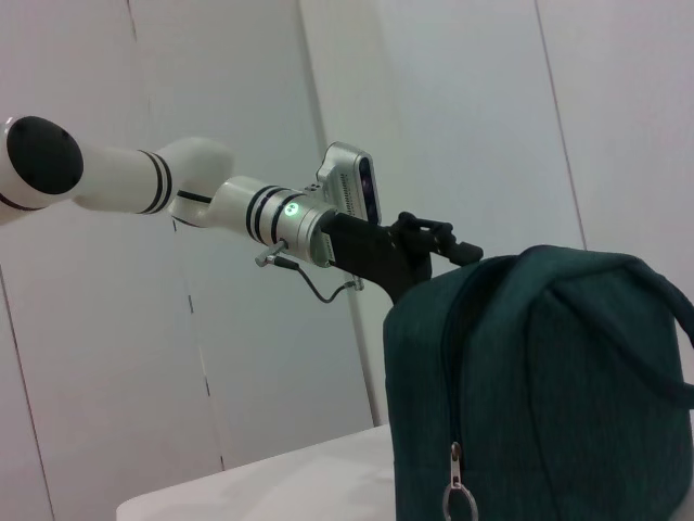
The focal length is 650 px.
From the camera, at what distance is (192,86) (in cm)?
139.1

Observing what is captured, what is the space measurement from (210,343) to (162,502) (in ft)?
2.43

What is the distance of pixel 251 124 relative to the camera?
140.2 cm

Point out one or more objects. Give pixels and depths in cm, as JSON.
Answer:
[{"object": "bag", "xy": [541, 391], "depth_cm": 33.2}]

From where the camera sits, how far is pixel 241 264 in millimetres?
1426

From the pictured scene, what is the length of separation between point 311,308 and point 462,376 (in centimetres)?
111.8

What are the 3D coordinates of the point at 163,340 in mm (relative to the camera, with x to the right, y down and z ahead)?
(-408, 166, 1408)

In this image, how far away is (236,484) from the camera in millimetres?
707

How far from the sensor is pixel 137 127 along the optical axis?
1379 millimetres

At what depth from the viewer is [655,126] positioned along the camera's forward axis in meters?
0.61

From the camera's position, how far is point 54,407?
1.37m

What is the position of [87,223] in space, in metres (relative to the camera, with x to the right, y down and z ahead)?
(-0.553, -0.082, 1.371)

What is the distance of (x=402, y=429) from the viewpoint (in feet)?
1.22

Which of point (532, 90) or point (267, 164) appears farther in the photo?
point (267, 164)

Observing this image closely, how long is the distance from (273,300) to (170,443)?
37.5 centimetres

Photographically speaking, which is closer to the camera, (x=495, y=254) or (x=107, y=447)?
(x=495, y=254)

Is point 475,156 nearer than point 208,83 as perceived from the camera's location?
Yes

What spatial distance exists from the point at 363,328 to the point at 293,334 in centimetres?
15.7
